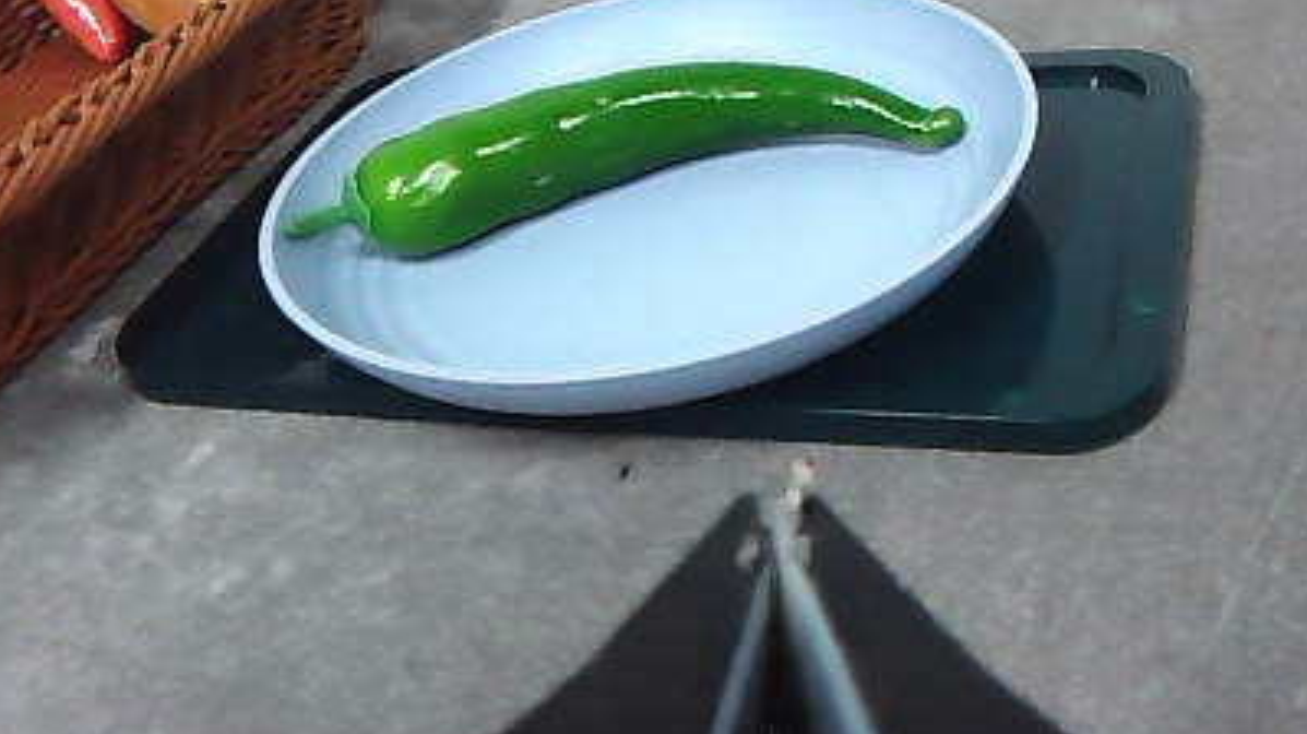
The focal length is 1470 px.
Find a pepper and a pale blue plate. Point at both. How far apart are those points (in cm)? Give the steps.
Pepper: at (506, 162), depth: about 38.8 cm
Pale blue plate: at (696, 283), depth: about 36.8 cm
Offset in the image plane: about 6.0 cm
Depth offset = 38.8 - 36.8 = 2.0 cm
Straight-line distance = sqrt(offset in the image plane^2 + depth offset^2) = sqrt(6.0^2 + 2.0^2) = 6.3 cm
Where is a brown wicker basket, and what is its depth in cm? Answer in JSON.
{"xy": [11, 204], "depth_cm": 34.6}
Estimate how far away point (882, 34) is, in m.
0.43
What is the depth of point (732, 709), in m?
0.10
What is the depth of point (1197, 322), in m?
0.33
